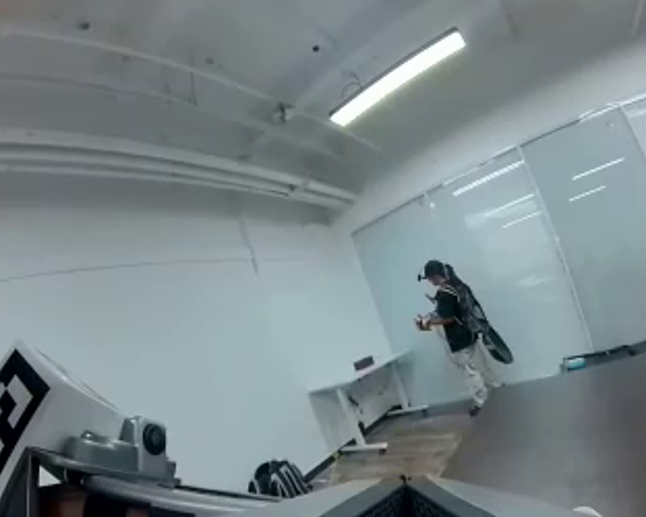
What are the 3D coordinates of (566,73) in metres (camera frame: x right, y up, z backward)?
(2.137, 1.915, -2.296)

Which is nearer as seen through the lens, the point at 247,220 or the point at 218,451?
the point at 218,451

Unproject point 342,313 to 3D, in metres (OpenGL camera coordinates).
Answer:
(0.207, -0.605, -3.472)

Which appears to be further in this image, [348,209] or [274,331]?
[348,209]

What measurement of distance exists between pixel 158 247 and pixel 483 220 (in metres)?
2.90

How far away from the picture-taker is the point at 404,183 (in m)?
3.43

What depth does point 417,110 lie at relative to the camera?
3325mm

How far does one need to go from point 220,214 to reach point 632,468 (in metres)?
3.24

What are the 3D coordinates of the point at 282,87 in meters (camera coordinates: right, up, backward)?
(-0.450, 1.705, -3.139)

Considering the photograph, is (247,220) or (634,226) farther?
(247,220)

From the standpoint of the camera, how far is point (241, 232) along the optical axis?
10.241 feet

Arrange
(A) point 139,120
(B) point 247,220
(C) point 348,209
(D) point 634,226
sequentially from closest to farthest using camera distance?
1. (D) point 634,226
2. (A) point 139,120
3. (B) point 247,220
4. (C) point 348,209

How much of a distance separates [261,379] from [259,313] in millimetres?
594

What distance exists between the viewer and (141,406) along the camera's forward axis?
1925mm

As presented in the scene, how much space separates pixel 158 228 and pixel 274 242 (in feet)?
3.69

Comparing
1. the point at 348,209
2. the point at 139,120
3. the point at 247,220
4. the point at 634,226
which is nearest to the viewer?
the point at 634,226

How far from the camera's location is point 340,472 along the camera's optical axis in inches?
90.37

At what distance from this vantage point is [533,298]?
2485 millimetres

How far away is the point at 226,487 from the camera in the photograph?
1.95 metres

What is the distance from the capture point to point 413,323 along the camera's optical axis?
3.35m

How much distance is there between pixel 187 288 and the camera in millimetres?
2545

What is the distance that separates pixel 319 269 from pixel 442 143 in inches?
74.35

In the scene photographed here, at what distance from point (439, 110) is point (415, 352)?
2.70 metres
